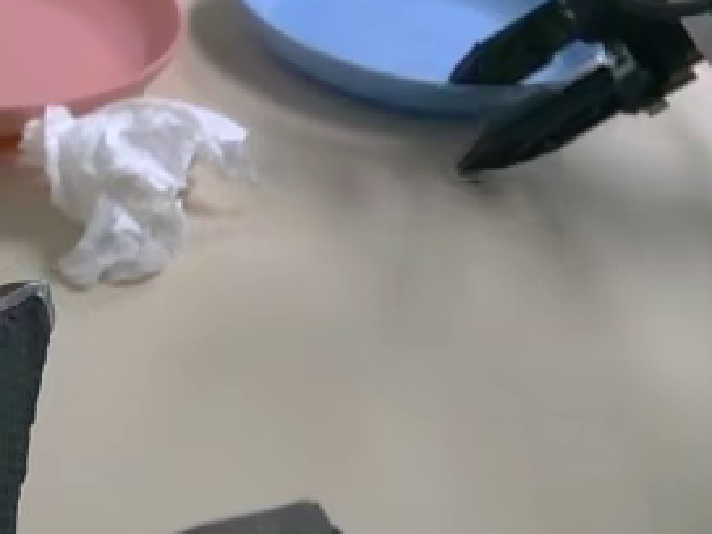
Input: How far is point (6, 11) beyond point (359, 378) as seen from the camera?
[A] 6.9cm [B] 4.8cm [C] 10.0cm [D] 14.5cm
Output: D
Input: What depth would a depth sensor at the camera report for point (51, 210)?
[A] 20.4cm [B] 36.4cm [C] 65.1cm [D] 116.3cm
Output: B
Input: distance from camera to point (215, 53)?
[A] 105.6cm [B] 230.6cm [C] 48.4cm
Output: C
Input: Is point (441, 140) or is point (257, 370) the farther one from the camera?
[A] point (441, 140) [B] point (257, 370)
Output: A
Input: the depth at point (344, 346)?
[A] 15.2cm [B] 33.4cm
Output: B
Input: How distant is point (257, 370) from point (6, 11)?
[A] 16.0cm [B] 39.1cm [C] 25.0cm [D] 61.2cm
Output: C
